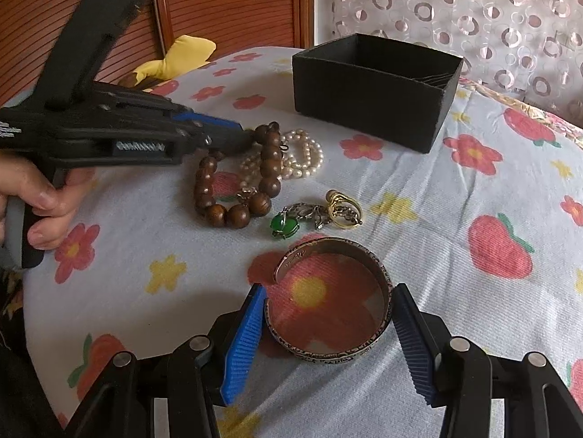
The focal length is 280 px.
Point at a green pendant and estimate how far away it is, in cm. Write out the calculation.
Location: (289, 227)
Edges: (271, 222), (296, 231)
Span in the image = sqrt((296 - 271)^2 + (231 - 222)^2) = 27 px
True span: about 1.5 cm
Distance from the camera = focal length * true span / span in the image = 280 * 1.5 / 27 = 15.6 cm
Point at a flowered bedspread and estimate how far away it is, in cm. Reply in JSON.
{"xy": [511, 235], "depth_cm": 15.0}
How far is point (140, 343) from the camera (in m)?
0.105
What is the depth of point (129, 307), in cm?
11.6
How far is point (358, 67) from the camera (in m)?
0.180
